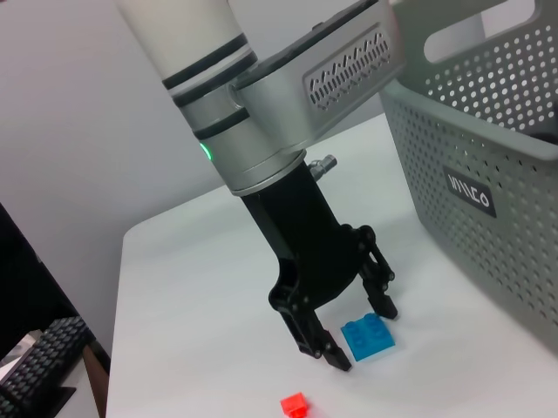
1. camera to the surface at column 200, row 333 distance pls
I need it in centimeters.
Close to 50 centimeters.
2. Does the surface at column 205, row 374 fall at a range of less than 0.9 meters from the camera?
yes
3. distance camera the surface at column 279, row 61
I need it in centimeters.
Roughly 27 centimeters from the viewpoint.
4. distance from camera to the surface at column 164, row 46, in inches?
About 11 inches.
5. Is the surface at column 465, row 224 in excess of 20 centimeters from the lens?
yes
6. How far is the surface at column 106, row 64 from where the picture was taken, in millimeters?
Roughly 714 millimeters from the viewpoint.
